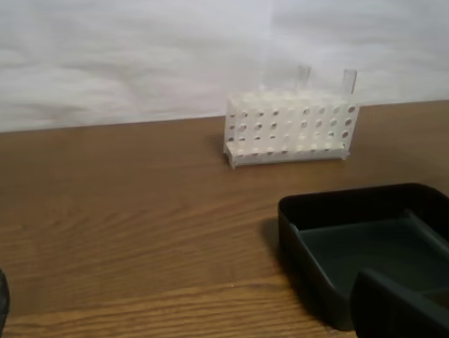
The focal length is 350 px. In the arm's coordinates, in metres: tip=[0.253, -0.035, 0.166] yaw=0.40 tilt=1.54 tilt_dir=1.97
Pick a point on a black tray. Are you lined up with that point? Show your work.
Black tray: pixel (393, 229)
Where the gripper would land if lowered vertically: below the picture
Gap right in the picture ≈ 0.227 m
Gap up in the picture ≈ 0.236 m
Picture right, in the arm's axes = (cos(yaw), sin(yaw)) = (cos(0.40), sin(0.40)) = (0.921, 0.389)
Picture up, in the arm's axes = (-sin(yaw), cos(yaw)) = (-0.389, 0.921)
Move = gap right · picture right + gap up · picture up = 0.227 · (0.921, 0.389) + 0.236 · (-0.389, 0.921) = (0.117, 0.306) m
New position = tip + move = (0.253, -0.035) + (0.117, 0.306) = (0.370, 0.271) m
Length of the move = √(0.117² + 0.306²) = 0.328 m
Lined up (within 0.02 m)? 0.328 ≥ 0.02, so no
